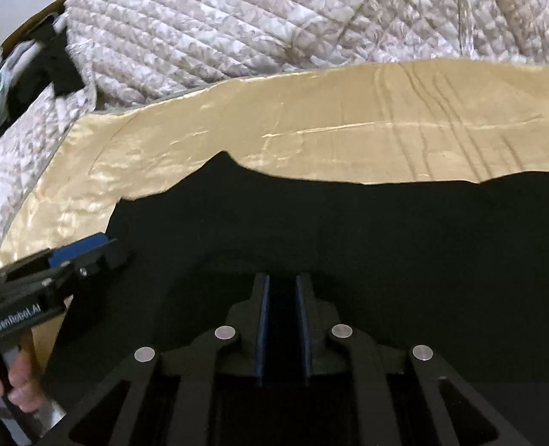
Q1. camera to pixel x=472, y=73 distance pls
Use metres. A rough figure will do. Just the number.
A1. 0.22

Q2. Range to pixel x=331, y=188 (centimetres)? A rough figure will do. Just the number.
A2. 16

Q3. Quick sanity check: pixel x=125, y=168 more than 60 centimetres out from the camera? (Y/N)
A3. N

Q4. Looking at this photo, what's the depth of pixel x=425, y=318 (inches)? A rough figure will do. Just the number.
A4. 4

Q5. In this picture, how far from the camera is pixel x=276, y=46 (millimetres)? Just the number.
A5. 347

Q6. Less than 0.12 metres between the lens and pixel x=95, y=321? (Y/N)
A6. N

